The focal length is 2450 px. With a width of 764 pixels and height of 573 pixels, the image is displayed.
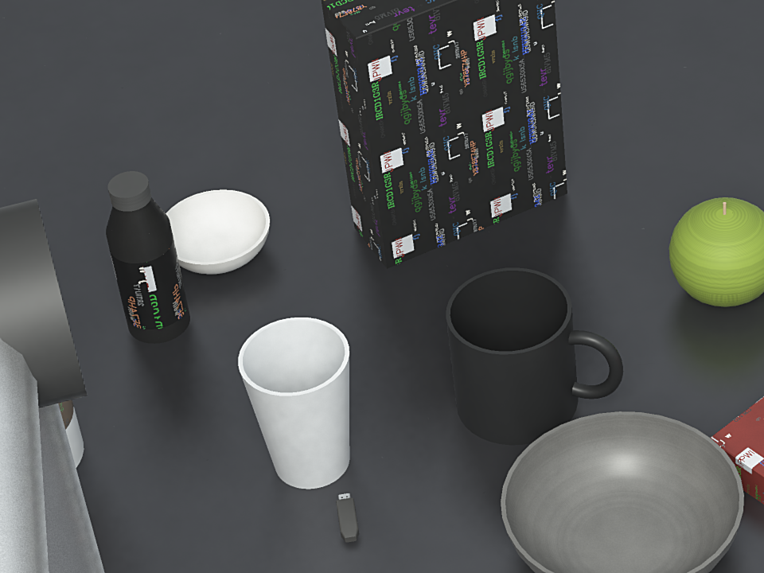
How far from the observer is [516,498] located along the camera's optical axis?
1665 mm

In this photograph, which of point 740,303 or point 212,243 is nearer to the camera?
point 740,303

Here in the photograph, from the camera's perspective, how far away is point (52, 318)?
1166 millimetres

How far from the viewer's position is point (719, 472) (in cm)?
166.1

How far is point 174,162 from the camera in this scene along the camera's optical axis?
6.625 ft

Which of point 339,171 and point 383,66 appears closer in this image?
point 383,66

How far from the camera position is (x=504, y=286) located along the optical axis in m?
1.758

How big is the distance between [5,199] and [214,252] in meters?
0.199

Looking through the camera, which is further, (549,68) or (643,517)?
(549,68)

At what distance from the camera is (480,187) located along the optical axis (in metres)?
1.891

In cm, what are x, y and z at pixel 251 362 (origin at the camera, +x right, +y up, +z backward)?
(-9.0, -5.3, -170.5)

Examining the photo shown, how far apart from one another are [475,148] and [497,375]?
0.234m

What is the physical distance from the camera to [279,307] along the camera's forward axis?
1877 mm

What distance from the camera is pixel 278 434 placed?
1.693 m

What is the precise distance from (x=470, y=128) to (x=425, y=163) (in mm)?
43

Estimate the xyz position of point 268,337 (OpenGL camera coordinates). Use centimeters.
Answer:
(-7.9, -3.5, -171.1)

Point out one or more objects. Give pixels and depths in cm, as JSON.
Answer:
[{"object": "bottle", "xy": [145, 262], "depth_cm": 180.6}, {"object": "bowl", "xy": [218, 230], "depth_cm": 194.5}]

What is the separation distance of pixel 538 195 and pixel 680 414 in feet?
0.836
